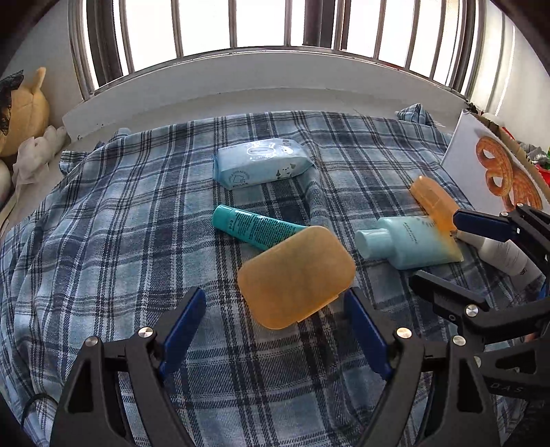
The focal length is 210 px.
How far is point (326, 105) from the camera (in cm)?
32.0
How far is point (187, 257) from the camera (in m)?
0.137
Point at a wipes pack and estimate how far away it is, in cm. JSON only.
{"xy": [259, 167], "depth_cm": 16.6}
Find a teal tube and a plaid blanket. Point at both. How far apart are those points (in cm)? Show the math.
Teal tube: at (254, 225), depth ≈ 13.6 cm
Plaid blanket: at (103, 213), depth ≈ 15.5 cm
Difference across the image ≈ 15.4 cm
Depth difference = 15.5 − 13.6 = 1.9 cm
Straight-line distance = √(difference across the image² + depth difference²) = √(15.4² + 1.9²) = 15.5 cm
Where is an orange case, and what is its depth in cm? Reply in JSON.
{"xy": [295, 277], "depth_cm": 10.7}
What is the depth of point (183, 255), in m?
0.137
